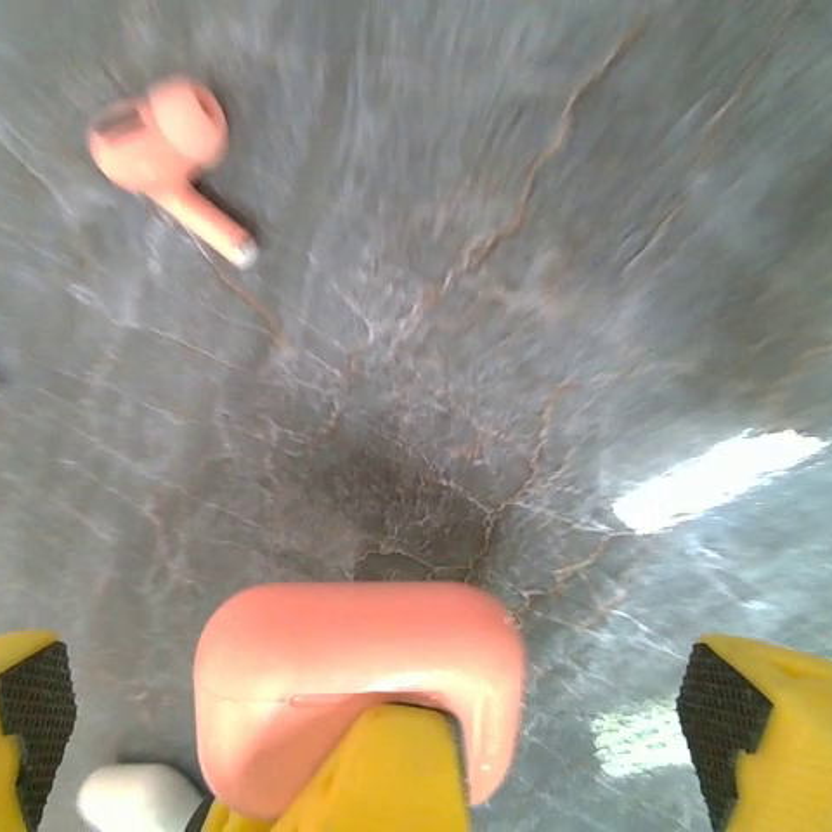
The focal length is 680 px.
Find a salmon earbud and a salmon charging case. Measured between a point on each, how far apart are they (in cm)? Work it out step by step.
Salmon earbud: pixel (149, 143), depth ≈ 11.1 cm
Salmon charging case: pixel (295, 657), depth ≈ 11.3 cm
Difference in the image plane ≈ 8.9 cm
Depth difference = 11.3 - 11.1 = 0.2 cm
Distance = √(difference in the image plane² + depth difference²) = √(8.9² + 0.2²) = 8.9 cm
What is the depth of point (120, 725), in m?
0.267
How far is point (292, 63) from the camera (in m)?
0.108
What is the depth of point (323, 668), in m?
0.112
